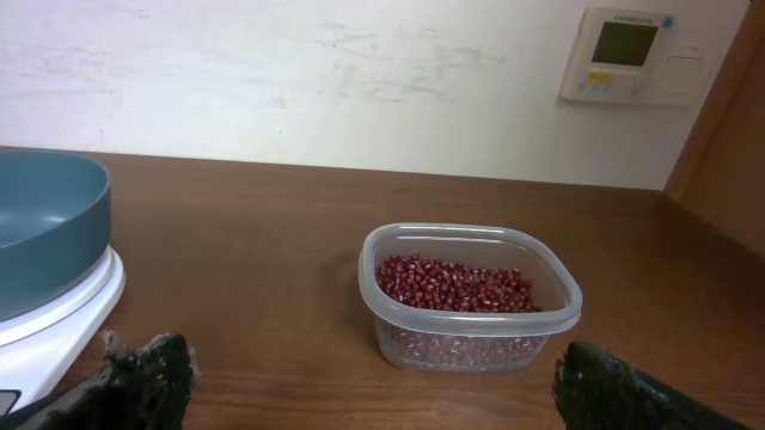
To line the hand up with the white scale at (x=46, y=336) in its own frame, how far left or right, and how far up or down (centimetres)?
Move 22.9 cm left and 11.4 cm down.
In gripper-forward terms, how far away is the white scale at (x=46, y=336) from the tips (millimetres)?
131 mm in the pointing direction.
